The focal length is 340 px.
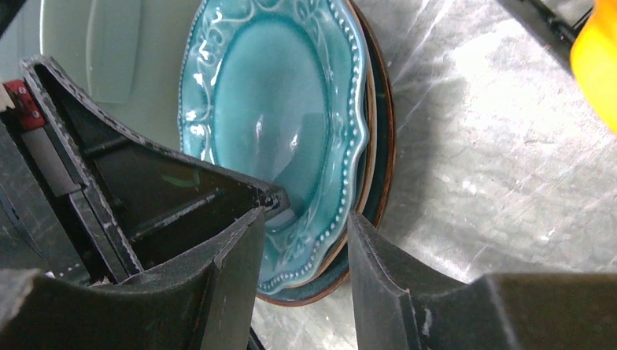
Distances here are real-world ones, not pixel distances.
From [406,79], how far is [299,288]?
128 mm

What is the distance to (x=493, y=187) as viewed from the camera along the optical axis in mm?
146

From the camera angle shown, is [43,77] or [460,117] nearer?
[43,77]

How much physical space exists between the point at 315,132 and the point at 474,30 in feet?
0.299

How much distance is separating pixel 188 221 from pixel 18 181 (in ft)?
0.204

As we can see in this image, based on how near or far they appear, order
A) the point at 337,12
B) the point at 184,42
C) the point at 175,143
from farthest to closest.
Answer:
1. the point at 175,143
2. the point at 184,42
3. the point at 337,12

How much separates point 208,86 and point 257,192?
13.4cm

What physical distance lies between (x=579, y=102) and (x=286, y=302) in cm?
17.4

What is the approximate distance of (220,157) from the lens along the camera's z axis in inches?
10.43

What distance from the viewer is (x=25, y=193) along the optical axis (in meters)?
0.125

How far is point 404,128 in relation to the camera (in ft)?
0.592

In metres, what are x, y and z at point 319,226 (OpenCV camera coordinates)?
(0.005, 0.026, 0.171)

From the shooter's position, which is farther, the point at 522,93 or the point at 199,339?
the point at 522,93

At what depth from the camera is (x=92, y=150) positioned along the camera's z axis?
0.456 ft

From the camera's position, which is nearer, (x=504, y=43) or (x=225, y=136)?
(x=504, y=43)

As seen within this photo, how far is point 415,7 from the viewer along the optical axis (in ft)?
0.569

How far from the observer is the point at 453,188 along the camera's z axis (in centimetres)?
16.0

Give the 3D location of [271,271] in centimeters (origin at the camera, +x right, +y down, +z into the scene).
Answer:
(-2.1, 5.5, 19.6)

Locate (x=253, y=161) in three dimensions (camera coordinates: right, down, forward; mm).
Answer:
(-38, -9, 235)

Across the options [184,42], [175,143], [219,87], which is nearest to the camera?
[219,87]

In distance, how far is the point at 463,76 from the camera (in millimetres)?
156

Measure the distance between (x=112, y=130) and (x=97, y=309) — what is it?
4.74 inches

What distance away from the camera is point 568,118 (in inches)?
4.94
